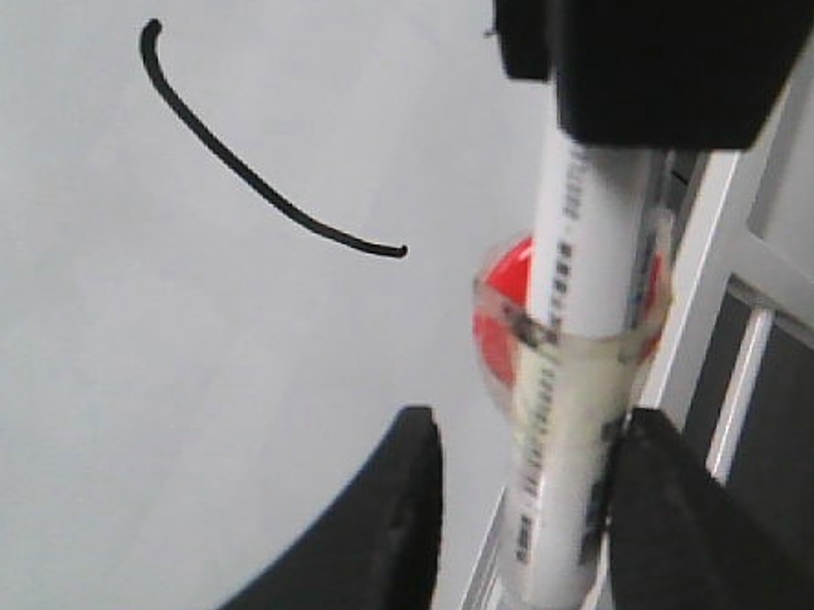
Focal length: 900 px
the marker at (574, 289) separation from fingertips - 3 cm
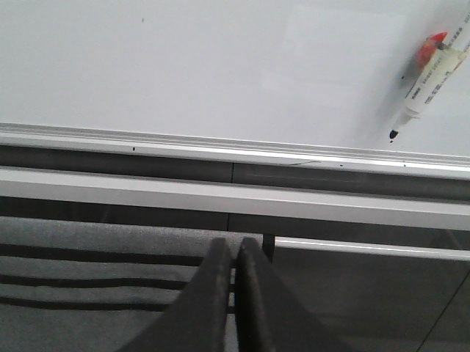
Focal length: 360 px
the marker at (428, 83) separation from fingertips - 19 cm
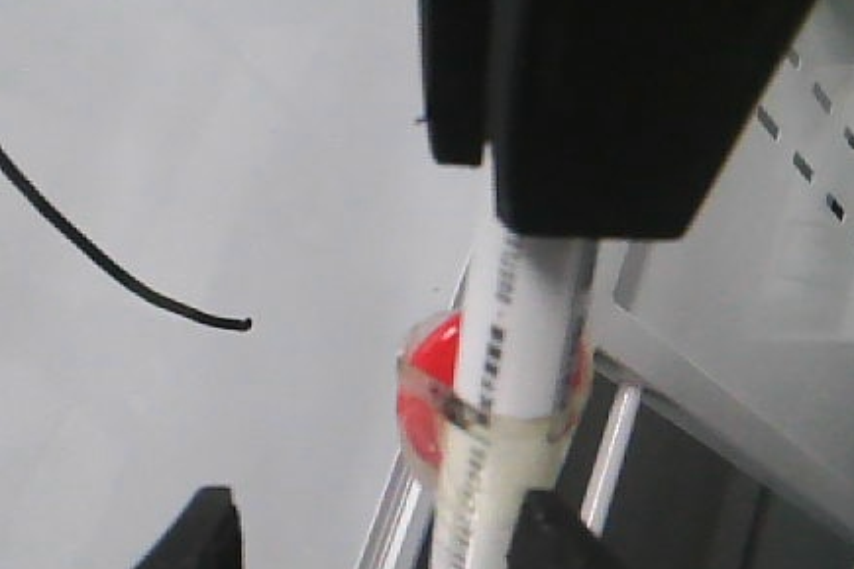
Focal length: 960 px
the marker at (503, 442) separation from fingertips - 2 cm
